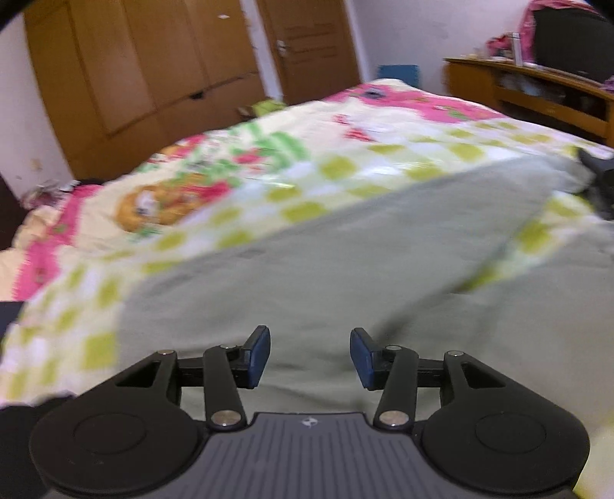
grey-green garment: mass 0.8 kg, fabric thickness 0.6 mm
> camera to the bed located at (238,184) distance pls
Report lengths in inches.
20.7
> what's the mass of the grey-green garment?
0.8 kg
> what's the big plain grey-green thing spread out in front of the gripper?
a pair of pants
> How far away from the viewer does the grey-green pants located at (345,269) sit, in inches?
11.1
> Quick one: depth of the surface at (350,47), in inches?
90.1
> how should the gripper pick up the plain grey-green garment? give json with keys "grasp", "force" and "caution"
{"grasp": "pinch a raised fold or edge of the fabric", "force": "gentle but firm", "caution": "don't grab the bedding underneath"}
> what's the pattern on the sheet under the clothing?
yellow and white checks
